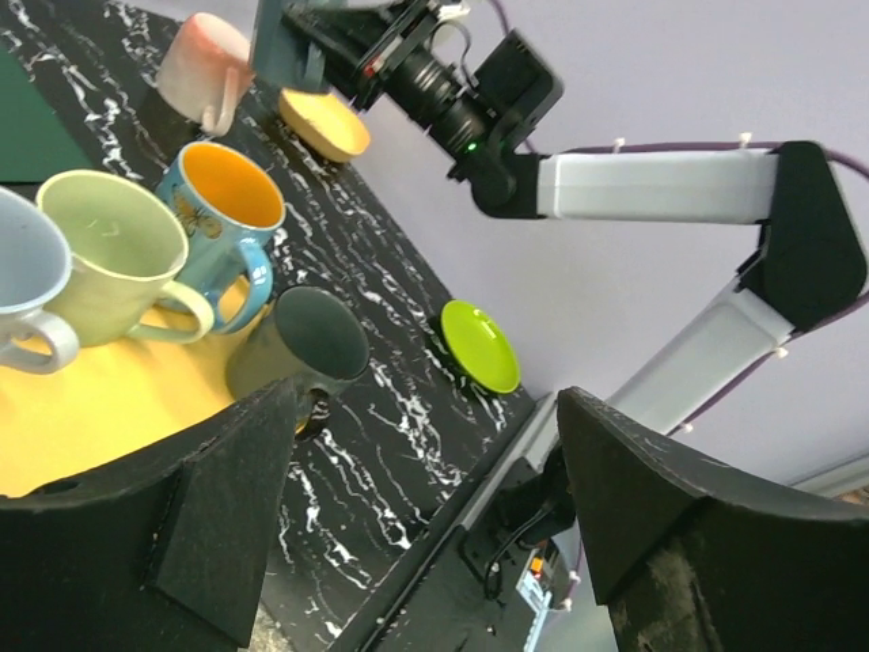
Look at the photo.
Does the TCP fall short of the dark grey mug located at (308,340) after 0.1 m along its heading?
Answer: Yep.
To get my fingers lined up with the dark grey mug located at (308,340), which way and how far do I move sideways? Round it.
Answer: Left 11 cm.
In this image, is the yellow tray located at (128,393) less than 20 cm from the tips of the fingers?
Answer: Nope.
